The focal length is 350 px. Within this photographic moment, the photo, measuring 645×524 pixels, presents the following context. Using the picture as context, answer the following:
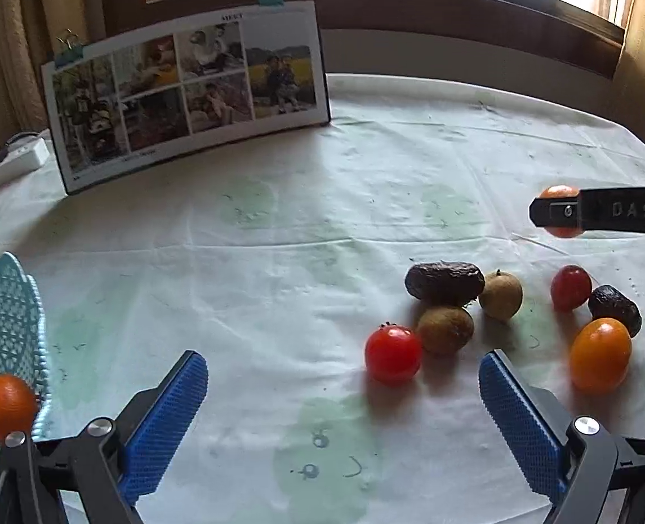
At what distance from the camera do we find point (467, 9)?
1.802 feet

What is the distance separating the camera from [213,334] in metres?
0.176

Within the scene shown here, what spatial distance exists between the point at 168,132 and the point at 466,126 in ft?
1.071

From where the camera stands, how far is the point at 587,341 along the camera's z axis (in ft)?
0.444

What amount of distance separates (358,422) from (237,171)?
0.229 metres

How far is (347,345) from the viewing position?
0.171 meters

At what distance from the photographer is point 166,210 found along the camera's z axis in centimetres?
25.4

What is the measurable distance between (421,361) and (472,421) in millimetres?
40

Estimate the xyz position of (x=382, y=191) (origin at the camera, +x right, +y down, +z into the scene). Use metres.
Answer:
(0.046, -0.055, 0.264)

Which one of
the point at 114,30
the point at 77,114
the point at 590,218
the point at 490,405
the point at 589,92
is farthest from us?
the point at 589,92

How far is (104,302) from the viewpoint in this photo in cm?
19.0

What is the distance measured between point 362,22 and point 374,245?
1.986 feet

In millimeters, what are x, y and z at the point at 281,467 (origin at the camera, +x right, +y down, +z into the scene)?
(-18, 87, 129)

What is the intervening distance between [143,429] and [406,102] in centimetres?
43.6

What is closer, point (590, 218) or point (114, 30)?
point (590, 218)

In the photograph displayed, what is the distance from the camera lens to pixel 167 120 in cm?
29.5

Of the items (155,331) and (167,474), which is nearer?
(167,474)

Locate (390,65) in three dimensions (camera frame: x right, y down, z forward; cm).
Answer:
(13.7, -41.2, 63.4)

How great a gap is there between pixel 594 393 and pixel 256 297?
0.635 ft

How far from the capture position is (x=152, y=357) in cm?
16.6

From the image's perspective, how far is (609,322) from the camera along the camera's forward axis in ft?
0.444

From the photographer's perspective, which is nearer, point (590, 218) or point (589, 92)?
point (590, 218)

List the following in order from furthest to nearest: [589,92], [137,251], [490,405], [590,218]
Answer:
[589,92] → [137,251] → [590,218] → [490,405]
